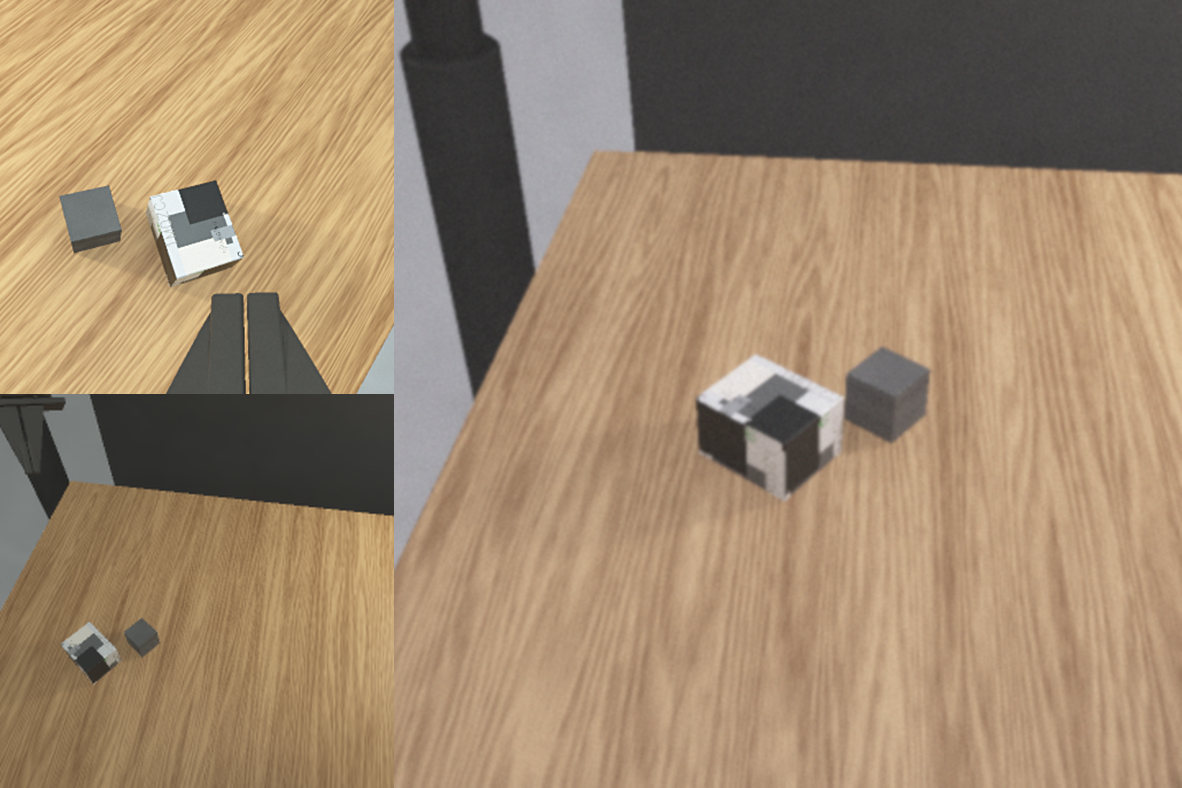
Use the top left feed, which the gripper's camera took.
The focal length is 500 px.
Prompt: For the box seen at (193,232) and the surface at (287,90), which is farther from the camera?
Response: the surface at (287,90)

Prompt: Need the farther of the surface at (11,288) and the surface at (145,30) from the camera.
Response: the surface at (145,30)

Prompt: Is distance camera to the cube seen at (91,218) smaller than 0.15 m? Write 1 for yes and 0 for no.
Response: 0

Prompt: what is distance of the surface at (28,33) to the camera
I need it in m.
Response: 0.429 m

